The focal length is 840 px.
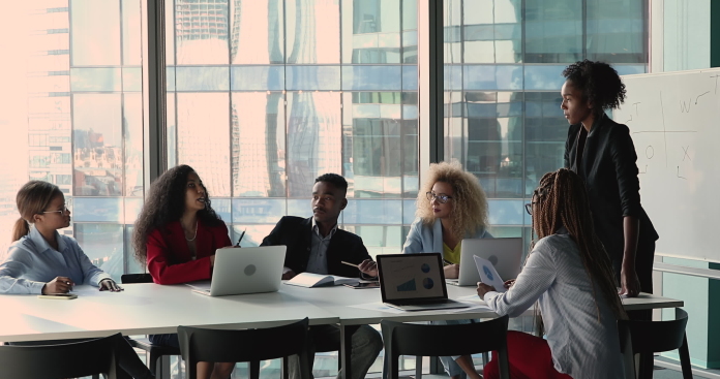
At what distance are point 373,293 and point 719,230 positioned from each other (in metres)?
2.17

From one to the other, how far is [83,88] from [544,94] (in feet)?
9.10

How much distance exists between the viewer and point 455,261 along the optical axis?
424 cm

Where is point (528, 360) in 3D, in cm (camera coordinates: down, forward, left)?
(63, 307, -62)

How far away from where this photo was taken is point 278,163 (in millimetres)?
5034

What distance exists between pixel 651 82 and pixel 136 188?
120 inches

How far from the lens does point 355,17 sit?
511 cm

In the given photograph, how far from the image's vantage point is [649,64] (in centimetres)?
556

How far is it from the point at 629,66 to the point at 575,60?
0.41 metres

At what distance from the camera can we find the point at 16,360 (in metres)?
2.43

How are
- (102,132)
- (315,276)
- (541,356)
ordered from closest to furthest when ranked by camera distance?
(541,356), (315,276), (102,132)

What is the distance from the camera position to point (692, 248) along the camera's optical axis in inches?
187

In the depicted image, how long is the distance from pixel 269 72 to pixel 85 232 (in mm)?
1389

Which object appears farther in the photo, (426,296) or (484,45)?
(484,45)

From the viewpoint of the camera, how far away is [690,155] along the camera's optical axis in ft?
15.5

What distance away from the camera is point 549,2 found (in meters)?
5.37

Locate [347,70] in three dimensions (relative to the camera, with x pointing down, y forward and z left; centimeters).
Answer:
(-72, 511, 8)

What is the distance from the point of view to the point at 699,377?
16.5 ft

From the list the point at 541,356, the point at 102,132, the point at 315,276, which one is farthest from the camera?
the point at 102,132

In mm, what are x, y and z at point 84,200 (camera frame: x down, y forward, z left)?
(64, 4753, 1530)

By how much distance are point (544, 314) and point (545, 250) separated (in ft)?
0.82

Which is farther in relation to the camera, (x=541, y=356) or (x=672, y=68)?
(x=672, y=68)

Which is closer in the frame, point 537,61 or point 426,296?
point 426,296
